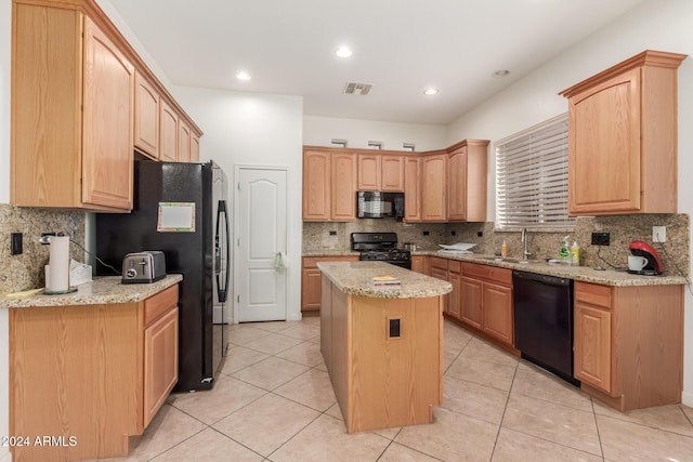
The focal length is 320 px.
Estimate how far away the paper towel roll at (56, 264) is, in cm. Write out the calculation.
Endpoints: (58, 235), (57, 292)
Real size ~ 30.5 cm
Apparent size = sqrt((58 - 57)**2 + (292 - 235)**2) = 57 px
Depth = focal length * real size / apparent size = 320 * 30.5 / 57 = 171.2 cm
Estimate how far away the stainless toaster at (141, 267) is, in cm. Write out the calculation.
Endpoints: (122, 267), (165, 267)
Real size ~ 27.3 cm
Apparent size = 165 - 122 = 43 px
Depth = focal length * real size / apparent size = 320 * 27.3 / 43 = 203.2 cm
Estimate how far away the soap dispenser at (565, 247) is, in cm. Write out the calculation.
Endpoints: (565, 236), (565, 262)
Real size ~ 25.5 cm
Apparent size = 262 - 236 = 26 px
Depth = focal length * real size / apparent size = 320 * 25.5 / 26 = 313.8 cm
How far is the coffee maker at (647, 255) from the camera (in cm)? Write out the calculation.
Endpoints: (634, 240), (659, 274)
Real size ~ 30.9 cm
Apparent size = sqrt((659 - 634)**2 + (274 - 240)**2) = 42 px
Depth = focal length * real size / apparent size = 320 * 30.9 / 42 = 235.4 cm
